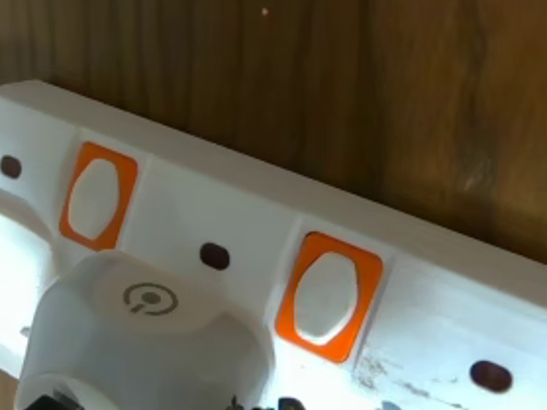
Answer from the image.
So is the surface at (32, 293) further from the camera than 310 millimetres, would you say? no
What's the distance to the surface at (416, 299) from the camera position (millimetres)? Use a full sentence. The surface at (416, 299) sits 115 millimetres from the camera.
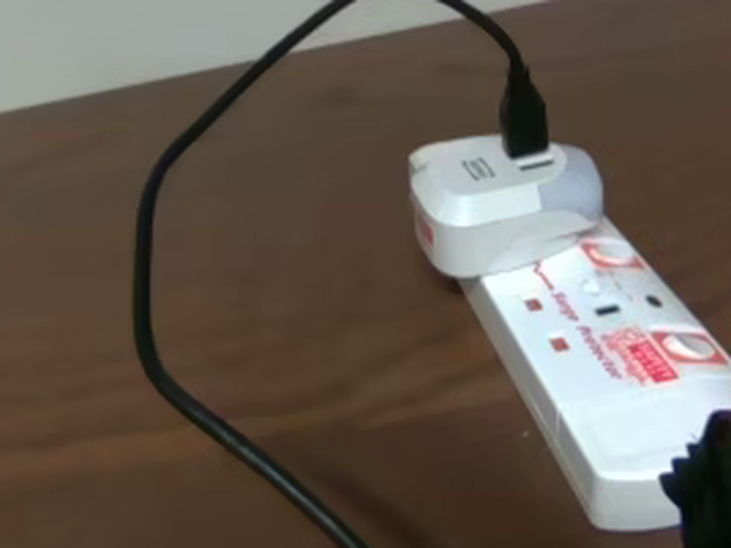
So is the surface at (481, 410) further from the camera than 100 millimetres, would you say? yes
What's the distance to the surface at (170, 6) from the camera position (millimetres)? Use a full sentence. The surface at (170, 6) sits 560 millimetres from the camera.
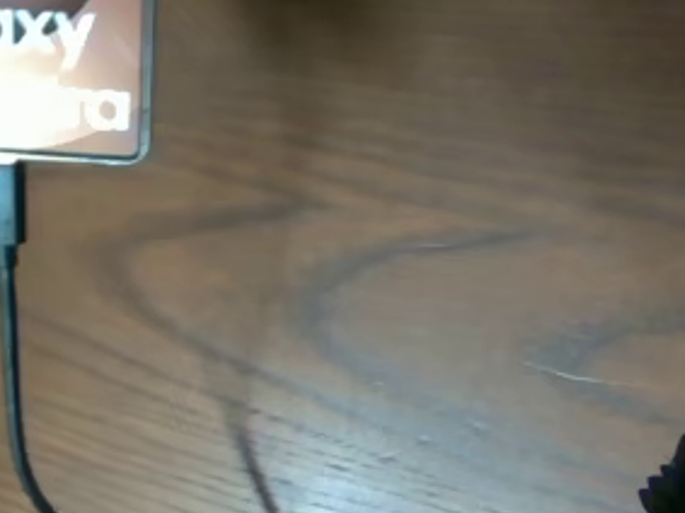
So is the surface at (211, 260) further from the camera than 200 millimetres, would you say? yes
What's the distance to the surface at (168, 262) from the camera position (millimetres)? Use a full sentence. The surface at (168, 262) sits 340 millimetres from the camera.
